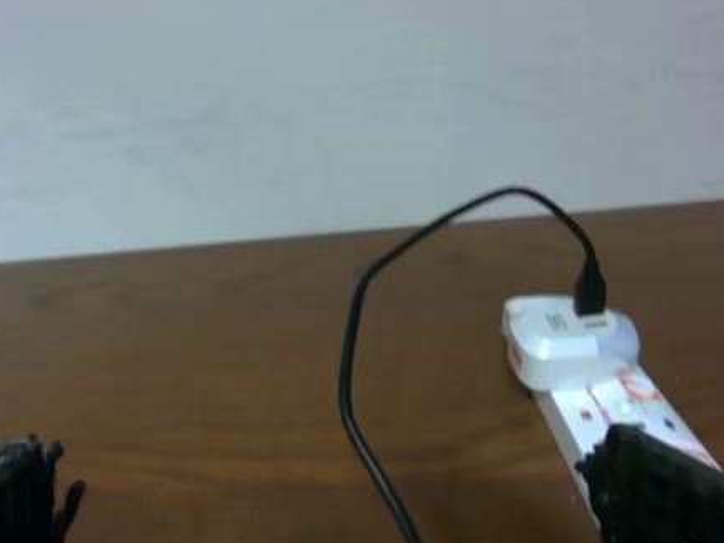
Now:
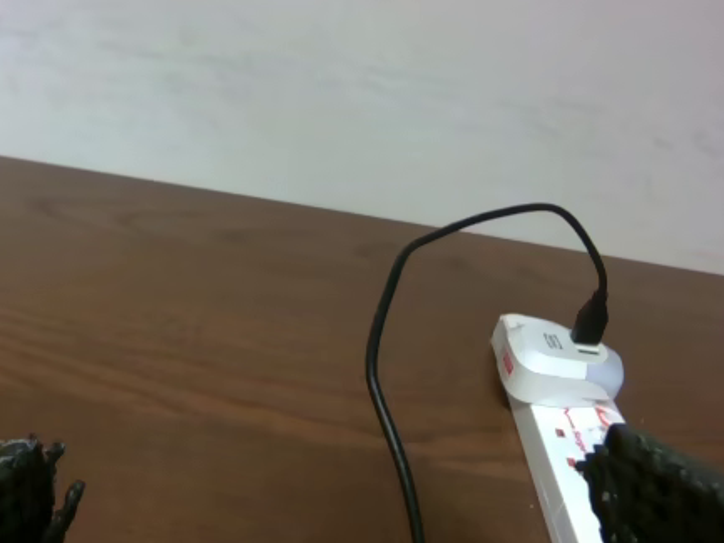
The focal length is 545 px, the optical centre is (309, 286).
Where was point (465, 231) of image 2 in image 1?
[455, 223]
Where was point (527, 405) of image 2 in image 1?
[547, 392]
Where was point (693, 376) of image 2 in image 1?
[721, 316]
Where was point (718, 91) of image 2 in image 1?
[673, 18]
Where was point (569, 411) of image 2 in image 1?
[592, 390]
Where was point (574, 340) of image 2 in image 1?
[578, 314]
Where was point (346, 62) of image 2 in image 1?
[295, 89]
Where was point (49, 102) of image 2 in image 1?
[27, 201]
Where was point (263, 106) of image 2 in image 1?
[227, 152]
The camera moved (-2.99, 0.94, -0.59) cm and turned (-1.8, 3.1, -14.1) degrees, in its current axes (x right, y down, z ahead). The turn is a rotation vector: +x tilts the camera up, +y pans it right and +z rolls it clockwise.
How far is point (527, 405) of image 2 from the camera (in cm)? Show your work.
Same point in image 1: (547, 392)
Lens distortion: small
With the camera's turn undone = (547, 392) rotated by (1.8, -3.1, 14.1) degrees = (482, 422)
Shift in x = 482 - 527 = -45 px
Pixels from centre = 482 - 309 = 173 px
Depth = (focal length * move right - pixels from centre * move ahead) / shift = (545 * (-2.99) - 173 * (-0.59)) / (-45) = (-1629.55 - (-102.07)) / (-45) = -1527.48 / (-45) = 33.9 cm
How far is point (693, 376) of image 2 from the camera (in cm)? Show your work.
Same point in image 1: (721, 316)
Lens distortion: small
With the camera's turn undone = (721, 316) rotated by (1.8, -3.1, 14.1) degrees = (659, 390)
Shift in x = 659 - 693 = -34 px
Pixels from centre = 659 - 309 = 350 px
Depth = (focal length * move right - pixels from centre * move ahead) / shift = (545 * (-2.99) - 350 * (-0.59)) / (-34) = (-1629.55 - (-206.5)) / (-34) = -1423.05 / (-34) = 41.9 cm
